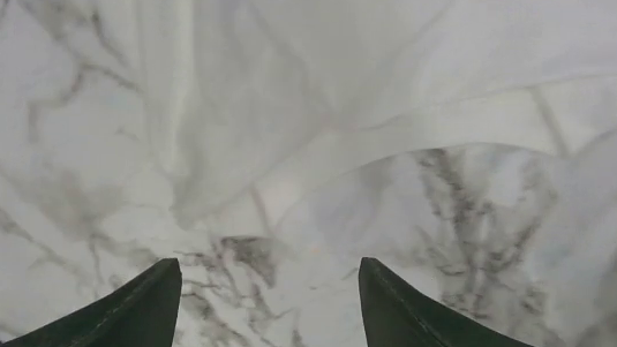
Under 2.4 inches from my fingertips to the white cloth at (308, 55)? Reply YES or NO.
NO.
